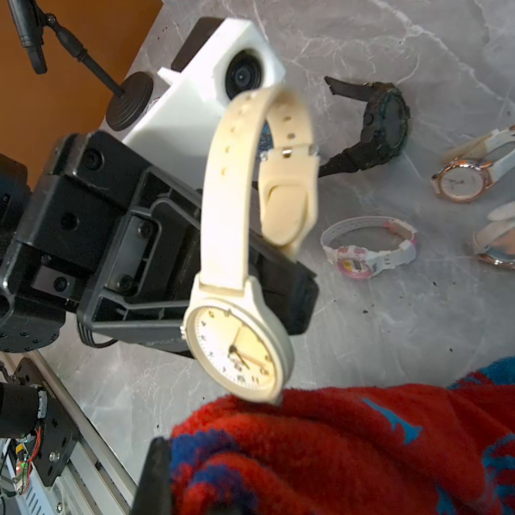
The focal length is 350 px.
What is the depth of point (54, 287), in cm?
14.5
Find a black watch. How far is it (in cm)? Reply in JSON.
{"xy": [385, 121], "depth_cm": 28.1}
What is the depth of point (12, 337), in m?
0.235
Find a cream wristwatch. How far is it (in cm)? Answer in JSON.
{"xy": [224, 260], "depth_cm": 8.7}
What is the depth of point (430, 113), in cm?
30.7
